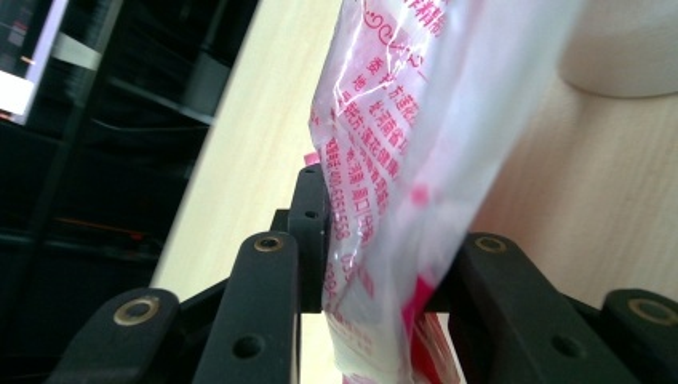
Input: the depth at the spot at x=666, y=136?
Output: I'd estimate 121 mm.
Input: Could you figure out which of the spot at x=571, y=276 and the spot at x=256, y=295 is farther away?
Output: The farther one is the spot at x=571, y=276.
Input: Tell me how far it is between the spot at x=93, y=66 and the spot at x=466, y=268.
Output: That's roughly 1375 mm.
Input: depth of the spot at x=598, y=103
Output: I'd say 139 mm.
